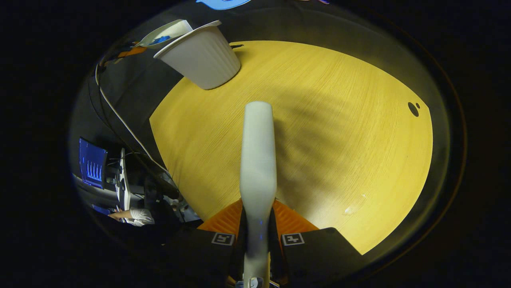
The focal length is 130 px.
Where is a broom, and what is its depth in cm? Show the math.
Pixel: (258, 160)
Endpoints: (240, 194), (275, 194)
Span in the image = 275 - 240 = 35 px
Real span: about 3.0 cm
Depth = focal length * real span / span in the image = 130 * 3.0 / 35 = 11.1 cm
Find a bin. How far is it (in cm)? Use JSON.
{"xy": [203, 56], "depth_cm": 20.7}
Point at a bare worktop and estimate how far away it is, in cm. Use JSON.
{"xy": [339, 140], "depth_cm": 19.2}
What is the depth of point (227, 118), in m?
0.284
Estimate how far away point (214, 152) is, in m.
0.271
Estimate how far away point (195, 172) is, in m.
0.279
